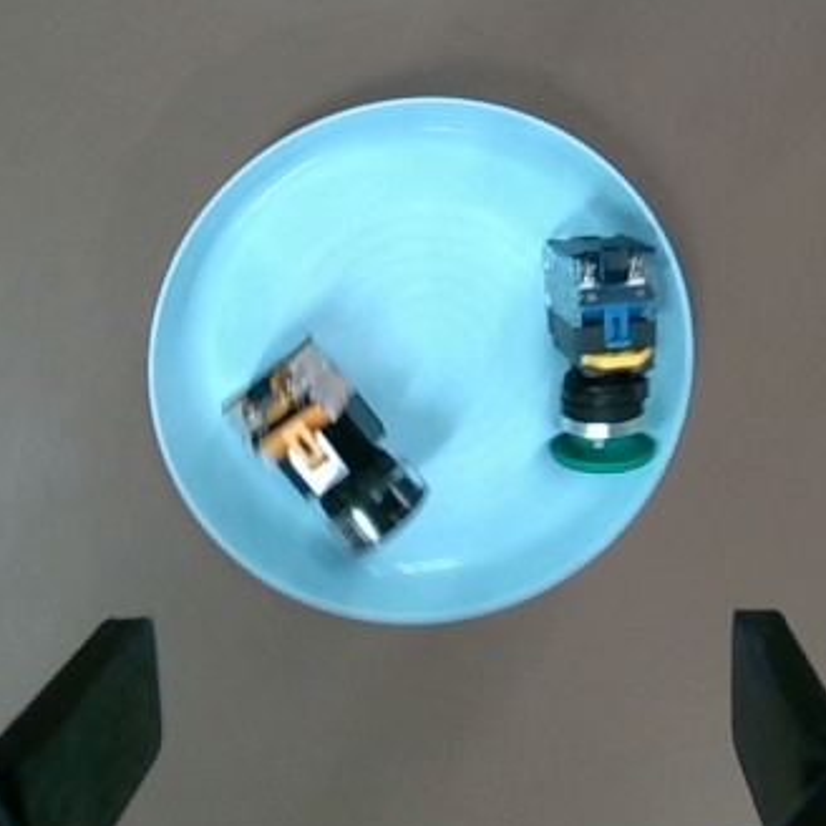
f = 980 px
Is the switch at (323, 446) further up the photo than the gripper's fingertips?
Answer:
yes
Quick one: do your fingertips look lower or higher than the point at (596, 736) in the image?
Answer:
higher
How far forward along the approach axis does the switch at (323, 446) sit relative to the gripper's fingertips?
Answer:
roughly 0.144 m
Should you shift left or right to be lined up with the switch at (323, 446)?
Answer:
left
